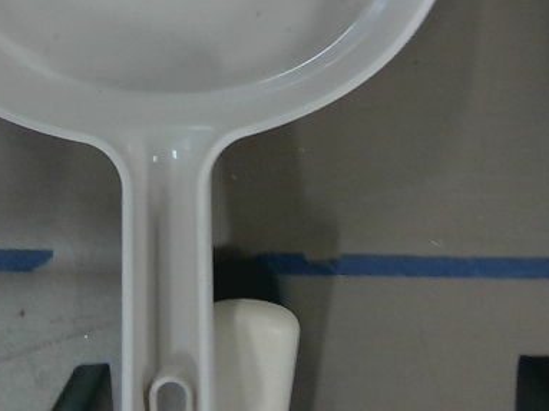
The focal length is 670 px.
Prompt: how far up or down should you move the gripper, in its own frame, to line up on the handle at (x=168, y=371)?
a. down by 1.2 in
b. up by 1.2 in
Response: a

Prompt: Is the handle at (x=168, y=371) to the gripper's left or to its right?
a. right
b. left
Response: b

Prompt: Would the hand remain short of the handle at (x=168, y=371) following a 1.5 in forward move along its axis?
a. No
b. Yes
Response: b

